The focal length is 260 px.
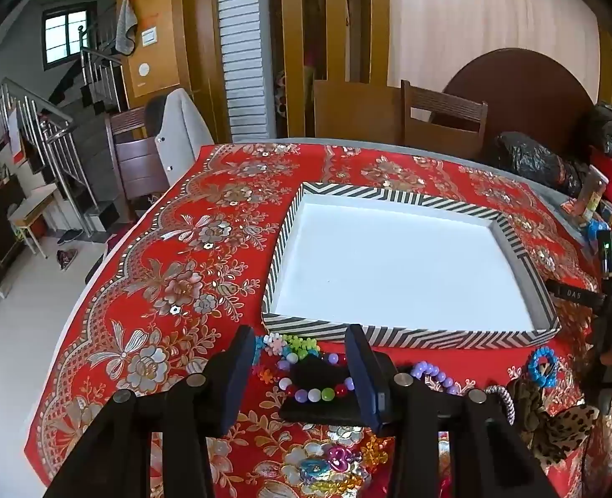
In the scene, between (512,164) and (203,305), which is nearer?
(203,305)

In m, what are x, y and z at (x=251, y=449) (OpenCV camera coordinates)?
(-0.041, 0.152, 0.149)

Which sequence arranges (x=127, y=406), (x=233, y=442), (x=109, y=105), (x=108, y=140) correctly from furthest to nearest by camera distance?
(x=109, y=105) > (x=108, y=140) > (x=233, y=442) > (x=127, y=406)

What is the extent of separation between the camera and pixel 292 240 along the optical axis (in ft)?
1.022

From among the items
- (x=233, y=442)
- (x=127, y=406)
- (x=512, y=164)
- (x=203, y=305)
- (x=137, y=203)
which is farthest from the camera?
(x=137, y=203)

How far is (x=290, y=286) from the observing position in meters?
0.268

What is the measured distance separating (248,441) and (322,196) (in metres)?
0.323

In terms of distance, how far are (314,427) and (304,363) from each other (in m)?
0.054

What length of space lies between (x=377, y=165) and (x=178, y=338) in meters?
0.481

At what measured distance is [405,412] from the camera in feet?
0.197

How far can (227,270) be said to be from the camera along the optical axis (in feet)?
0.958

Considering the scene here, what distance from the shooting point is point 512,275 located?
276 millimetres

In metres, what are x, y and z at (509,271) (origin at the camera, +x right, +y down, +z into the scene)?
(0.290, 0.027, 0.281)

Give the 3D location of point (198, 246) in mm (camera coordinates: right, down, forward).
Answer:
(-145, -5, 325)

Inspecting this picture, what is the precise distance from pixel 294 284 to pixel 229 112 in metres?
1.090

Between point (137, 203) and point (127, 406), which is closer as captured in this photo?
point (127, 406)

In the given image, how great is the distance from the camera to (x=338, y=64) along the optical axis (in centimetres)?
85.4

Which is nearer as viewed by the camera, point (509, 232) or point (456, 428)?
point (456, 428)

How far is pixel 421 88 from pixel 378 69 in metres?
0.200

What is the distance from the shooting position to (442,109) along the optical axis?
801 mm

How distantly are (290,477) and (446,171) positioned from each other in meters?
0.617

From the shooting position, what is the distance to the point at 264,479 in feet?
0.428

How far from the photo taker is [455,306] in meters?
0.244
